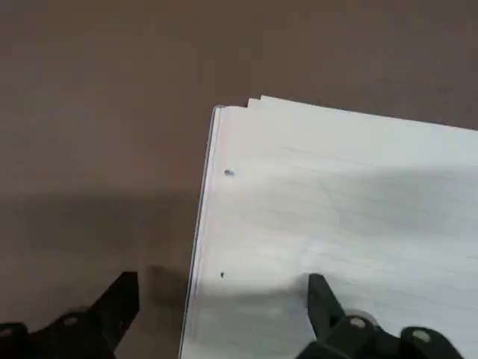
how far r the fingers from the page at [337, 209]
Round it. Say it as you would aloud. Three inches
